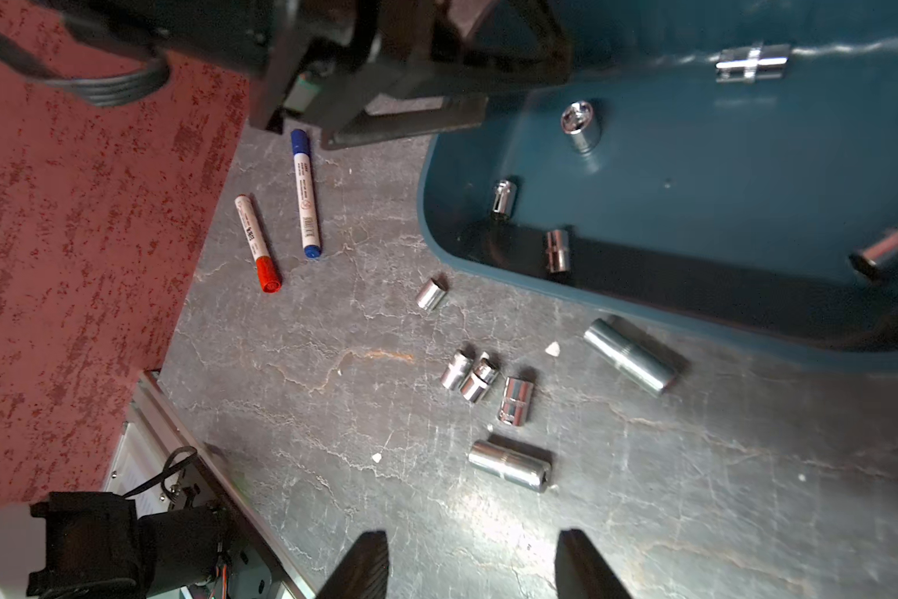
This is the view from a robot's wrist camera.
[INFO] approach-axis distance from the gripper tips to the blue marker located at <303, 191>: 34.9 cm
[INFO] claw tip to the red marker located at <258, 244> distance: 42.3 cm
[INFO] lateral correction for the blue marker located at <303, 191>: left
